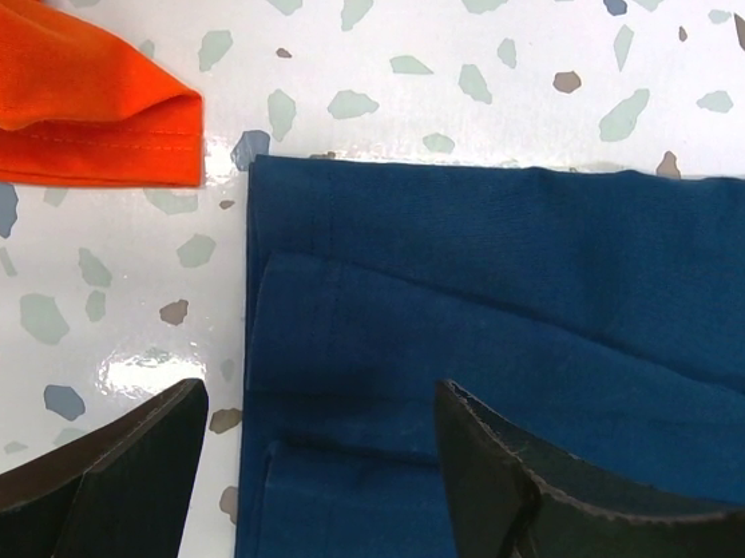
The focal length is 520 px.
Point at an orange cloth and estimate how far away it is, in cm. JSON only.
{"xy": [31, 95], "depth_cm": 13.1}
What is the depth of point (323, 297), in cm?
18.9
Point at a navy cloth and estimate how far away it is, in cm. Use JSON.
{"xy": [593, 303], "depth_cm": 19.3}
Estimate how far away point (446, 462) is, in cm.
13.4
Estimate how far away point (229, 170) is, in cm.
18.3
